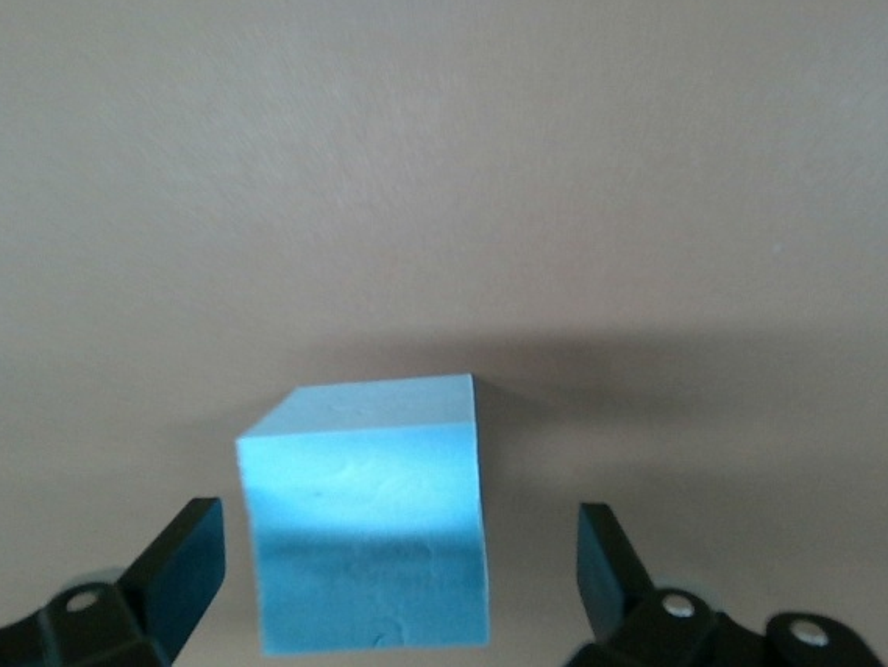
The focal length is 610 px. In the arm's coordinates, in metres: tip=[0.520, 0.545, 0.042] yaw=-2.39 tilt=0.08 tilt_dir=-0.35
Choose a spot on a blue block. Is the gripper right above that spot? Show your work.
Blue block: at (365, 517)
Spot straight below the gripper: (405, 514)
Error right in the image ≈ -0.007 m
Error up in the image ≈ 0.007 m
Image right, in the arm's axes = (cos(yaw), sin(yaw)) = (cos(-2.39), sin(-2.39)) = (-0.731, -0.683)
Image up, in the arm's axes = (-sin(yaw), cos(yaw)) = (0.683, -0.731)
Move = error right × image right + error up × image up = -0.007 × (-0.731, -0.683) + 0.007 × (0.683, -0.731) = (0.010, 0.000) m
Target = tip + move = (0.520, 0.545) + (0.010, 0.000) = (0.530, 0.545) m
Length of the move = √(0.010² + 0.000²) = 0.010 m
Lined up (within 0.02 m)? 0.010 < 0.02, so yes
